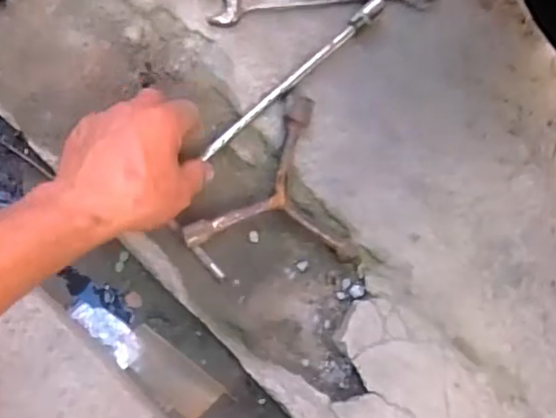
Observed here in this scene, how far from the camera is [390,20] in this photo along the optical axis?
1.814 feet

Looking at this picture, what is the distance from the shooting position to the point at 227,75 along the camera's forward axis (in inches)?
20.94

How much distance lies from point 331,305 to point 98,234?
24.1cm

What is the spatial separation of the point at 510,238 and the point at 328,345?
202mm

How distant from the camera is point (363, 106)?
1.798 feet

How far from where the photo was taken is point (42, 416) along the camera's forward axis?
0.47m

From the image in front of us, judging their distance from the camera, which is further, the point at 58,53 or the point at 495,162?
the point at 495,162

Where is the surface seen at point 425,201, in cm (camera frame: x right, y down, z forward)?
(13.6, -0.7, 56.0)

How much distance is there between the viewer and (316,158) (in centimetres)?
53.3

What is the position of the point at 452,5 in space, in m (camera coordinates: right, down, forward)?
(0.161, -0.187, 0.576)

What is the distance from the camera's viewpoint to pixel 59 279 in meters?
0.52

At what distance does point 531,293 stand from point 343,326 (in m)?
0.19

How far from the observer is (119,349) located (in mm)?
519

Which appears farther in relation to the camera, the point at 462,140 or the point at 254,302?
the point at 462,140

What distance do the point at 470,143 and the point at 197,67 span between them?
0.26 meters

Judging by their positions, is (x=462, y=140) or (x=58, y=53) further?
(x=462, y=140)

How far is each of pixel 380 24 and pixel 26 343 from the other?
1.343ft

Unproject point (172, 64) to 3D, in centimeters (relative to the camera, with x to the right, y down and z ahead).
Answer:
(-9.3, -12.5, 53.1)

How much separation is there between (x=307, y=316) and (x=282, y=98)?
7.58 inches

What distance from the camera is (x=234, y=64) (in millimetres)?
531

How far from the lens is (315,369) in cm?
52.6
